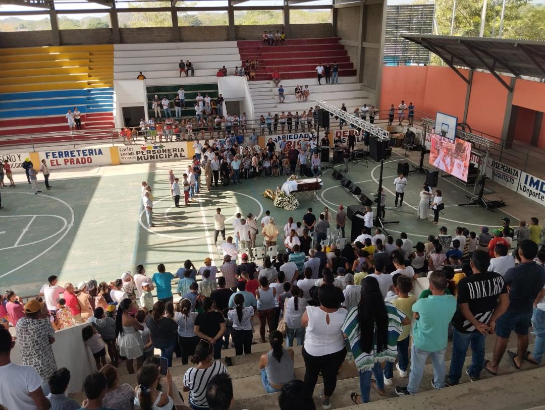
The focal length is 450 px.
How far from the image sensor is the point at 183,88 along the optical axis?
3219 centimetres

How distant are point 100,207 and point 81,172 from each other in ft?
19.2

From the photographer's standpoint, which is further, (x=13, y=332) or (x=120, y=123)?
(x=120, y=123)

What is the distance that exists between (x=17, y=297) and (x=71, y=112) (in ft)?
71.4

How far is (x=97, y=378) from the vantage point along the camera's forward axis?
4.09 metres

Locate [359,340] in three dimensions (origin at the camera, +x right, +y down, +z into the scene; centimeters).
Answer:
(91, 142, 475)

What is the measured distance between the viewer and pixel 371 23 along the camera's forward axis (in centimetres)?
3284

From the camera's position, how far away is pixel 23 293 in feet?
41.8

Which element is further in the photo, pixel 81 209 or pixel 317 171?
pixel 317 171

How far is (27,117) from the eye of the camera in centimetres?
2895

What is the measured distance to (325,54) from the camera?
121 feet

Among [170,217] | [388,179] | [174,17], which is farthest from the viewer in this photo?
[174,17]

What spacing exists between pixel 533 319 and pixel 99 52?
34.7 metres

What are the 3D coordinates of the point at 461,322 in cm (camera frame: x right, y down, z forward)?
(211, 131, 503)

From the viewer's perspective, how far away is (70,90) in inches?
1213

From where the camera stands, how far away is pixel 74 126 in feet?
92.6

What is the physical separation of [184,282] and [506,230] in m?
8.83

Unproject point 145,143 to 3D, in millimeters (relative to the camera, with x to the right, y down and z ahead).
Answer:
(-7124, -3428, 25406)

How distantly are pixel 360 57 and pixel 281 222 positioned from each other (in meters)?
22.0

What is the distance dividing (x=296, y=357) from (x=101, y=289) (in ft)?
16.9

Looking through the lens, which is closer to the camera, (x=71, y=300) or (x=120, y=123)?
(x=71, y=300)

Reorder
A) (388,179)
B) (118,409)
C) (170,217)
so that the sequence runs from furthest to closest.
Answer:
(388,179) > (170,217) > (118,409)

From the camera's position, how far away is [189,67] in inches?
1278
